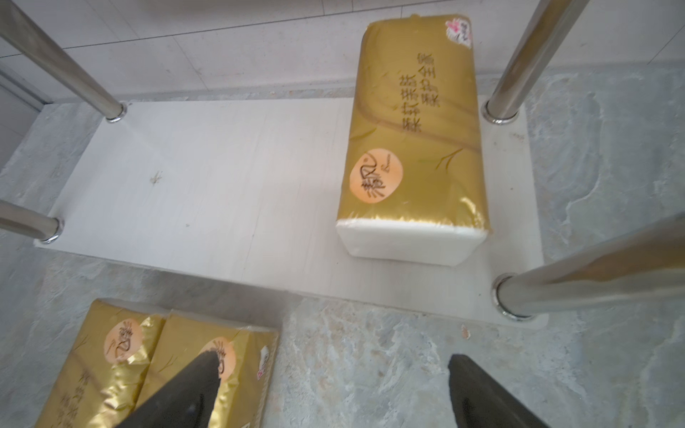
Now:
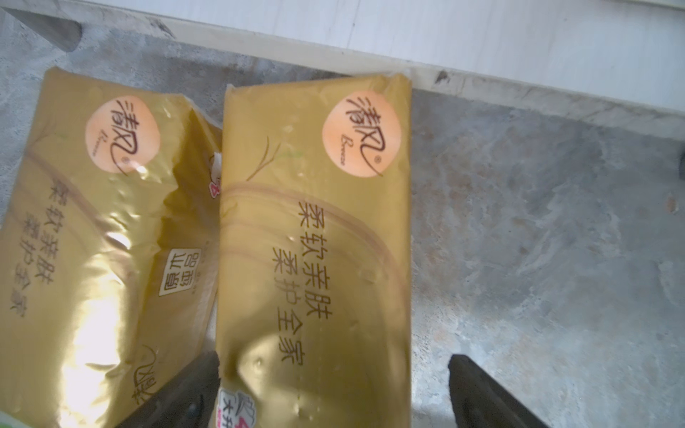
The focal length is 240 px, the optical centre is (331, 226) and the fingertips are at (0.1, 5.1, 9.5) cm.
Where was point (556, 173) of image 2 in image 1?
[394, 317]
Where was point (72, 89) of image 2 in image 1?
[103, 316]
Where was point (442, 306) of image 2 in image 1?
[331, 424]
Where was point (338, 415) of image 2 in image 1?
out of view
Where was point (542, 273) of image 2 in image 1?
[395, 391]
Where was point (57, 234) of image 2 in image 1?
[78, 403]
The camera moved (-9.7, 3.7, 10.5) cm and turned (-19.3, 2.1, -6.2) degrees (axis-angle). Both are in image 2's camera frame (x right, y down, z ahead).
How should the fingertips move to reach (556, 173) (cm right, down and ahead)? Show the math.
Match in image 1: (394, 317)
Lens distortion: small
Corrected for the turn = (394, 317) rotated by (19.3, -2.1, 6.2) degrees = (375, 237)
Disparity in x = 375 - 556 = -181 px
Pixels from centre = 375 - 331 = 44 px
Depth = (focal length × move right - pixels from centre × move ahead) / disparity = (240 × (-9.7) - 44 × 10.5) / (-181) = (-2328 - 462) / (-181) = -2790 / (-181) = 15.4 cm
Right of the camera ≈ 14.5 cm
Down from the camera ≈ -3.2 cm
Offset = (right, down, depth) - fingertips = (14.5, -3.2, 15.4) - (0.1, 5.1, 9.5) = (14.4, -8.3, 5.9) cm
Would the fingertips close on that exact spot? no
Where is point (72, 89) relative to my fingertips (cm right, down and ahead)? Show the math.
Match in image 1: (103, 316)
Lens distortion: small, but non-square pixels can throw off triangulation
Estimated depth ≈ 11.1 cm
Right of the camera ≈ -12.0 cm
Down from the camera ≈ -6.0 cm
Offset = (right, down, depth) - fingertips = (-12.0, -6.0, 11.1) - (0.1, 5.1, 9.5) = (-12.1, -11.1, 1.6) cm
Would the fingertips close on that exact spot? no
